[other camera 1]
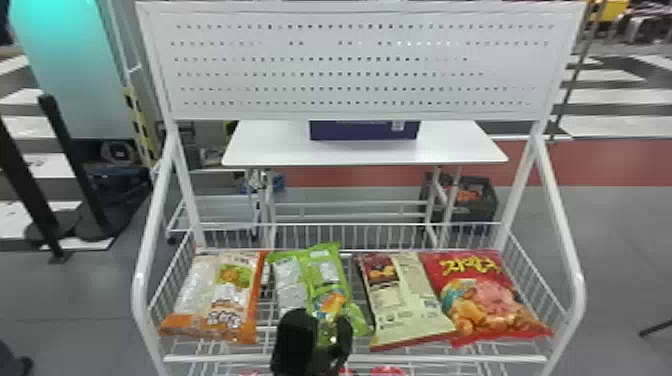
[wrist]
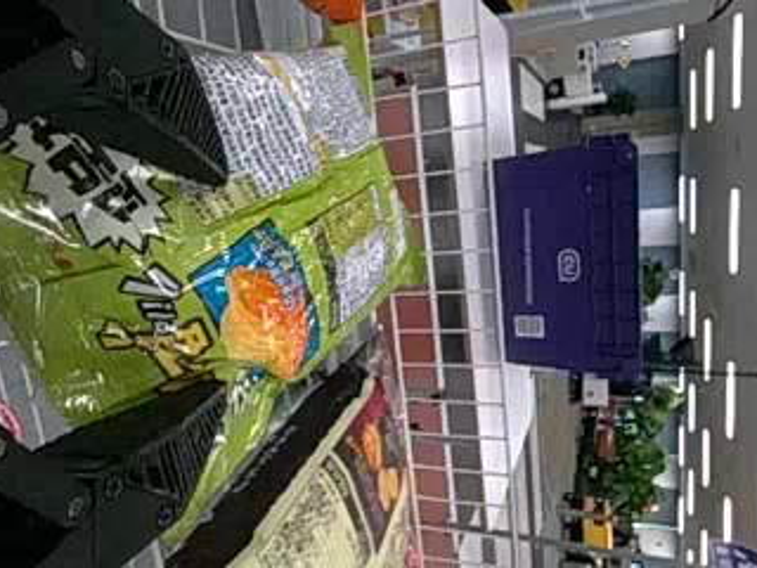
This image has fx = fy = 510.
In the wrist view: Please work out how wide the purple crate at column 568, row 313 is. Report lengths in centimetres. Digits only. 29.9
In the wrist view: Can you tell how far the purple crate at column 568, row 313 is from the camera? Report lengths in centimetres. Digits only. 116.9
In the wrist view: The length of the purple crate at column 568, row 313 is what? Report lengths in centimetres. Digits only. 49.9
